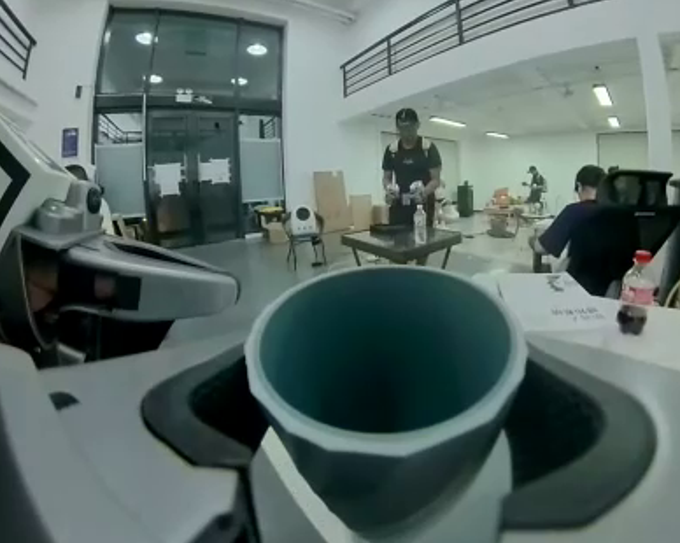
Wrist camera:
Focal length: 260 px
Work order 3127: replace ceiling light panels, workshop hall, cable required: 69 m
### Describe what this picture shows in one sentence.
A gripper holds a round, open container in front of the camera in a large white-walled room where several people are standing or sitting near tables.

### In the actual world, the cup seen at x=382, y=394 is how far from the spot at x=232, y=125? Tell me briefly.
About 5.61 m, straight-line.

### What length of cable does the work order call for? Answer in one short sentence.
The work order calls for 69 m of cable.

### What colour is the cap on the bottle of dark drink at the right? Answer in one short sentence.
The cap is red.

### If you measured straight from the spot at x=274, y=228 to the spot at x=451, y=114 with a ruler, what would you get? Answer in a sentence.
I get 4.19 m.

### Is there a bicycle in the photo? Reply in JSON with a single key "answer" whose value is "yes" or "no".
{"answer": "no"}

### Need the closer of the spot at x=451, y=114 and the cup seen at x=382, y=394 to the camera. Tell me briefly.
The cup seen at x=382, y=394, by the look of it.

